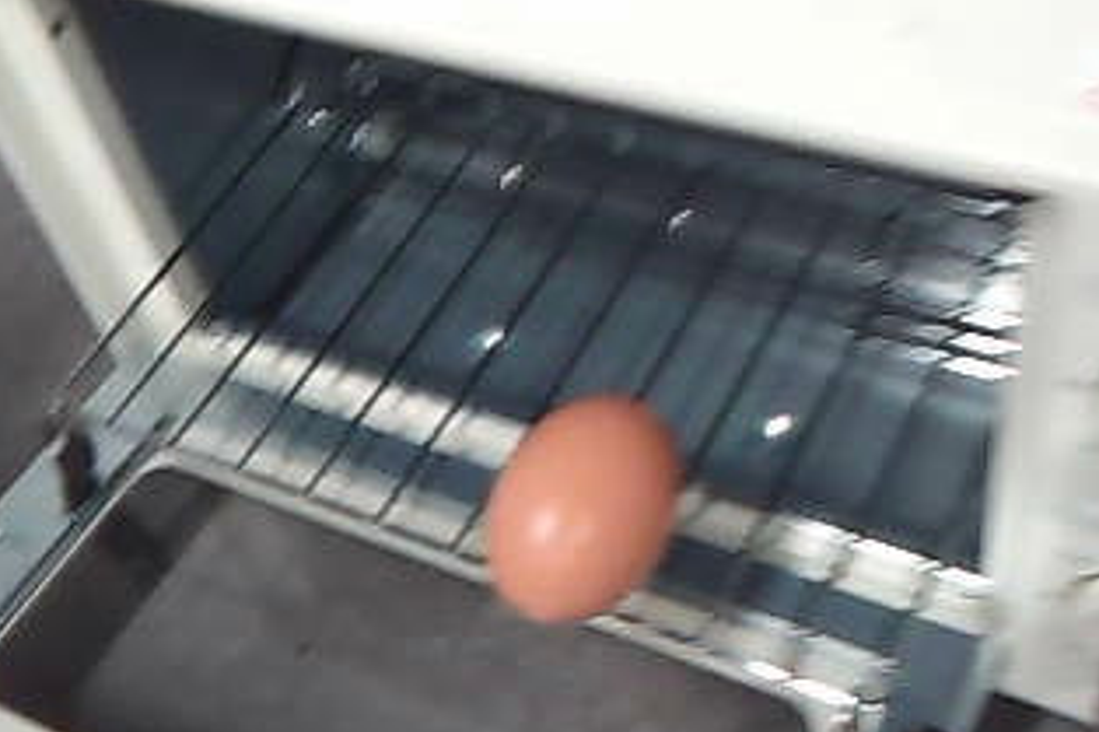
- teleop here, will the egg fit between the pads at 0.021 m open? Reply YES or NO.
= NO
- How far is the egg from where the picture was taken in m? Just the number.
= 0.383
